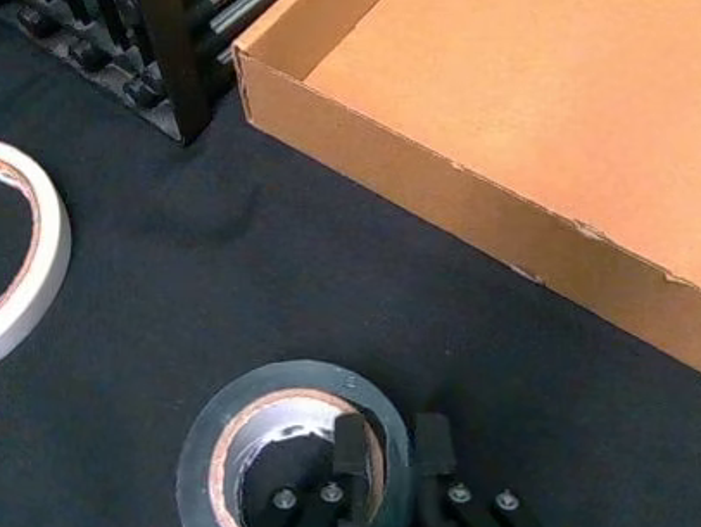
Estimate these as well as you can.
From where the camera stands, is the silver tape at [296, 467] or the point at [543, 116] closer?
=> The silver tape at [296, 467] is the nearer one.
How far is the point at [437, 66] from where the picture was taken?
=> 27.0 centimeters, roughly.
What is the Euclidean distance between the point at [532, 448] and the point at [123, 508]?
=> 11.4 centimeters
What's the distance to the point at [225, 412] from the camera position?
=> Close to 18.7 centimeters.
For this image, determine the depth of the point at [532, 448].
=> Somewhere near 19.5 centimeters.
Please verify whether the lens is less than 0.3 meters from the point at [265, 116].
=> yep
